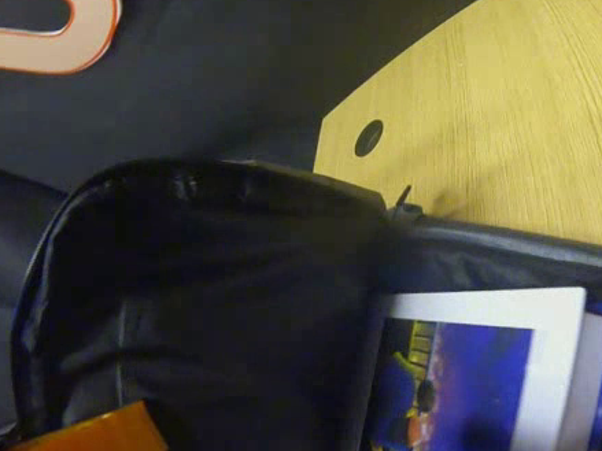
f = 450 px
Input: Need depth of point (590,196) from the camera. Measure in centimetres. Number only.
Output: 25
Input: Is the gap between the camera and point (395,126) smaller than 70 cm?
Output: Yes
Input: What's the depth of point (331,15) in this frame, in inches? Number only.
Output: 19
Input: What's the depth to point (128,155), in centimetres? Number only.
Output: 78
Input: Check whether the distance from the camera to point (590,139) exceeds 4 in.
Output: Yes
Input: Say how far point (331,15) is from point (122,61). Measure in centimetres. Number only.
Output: 29
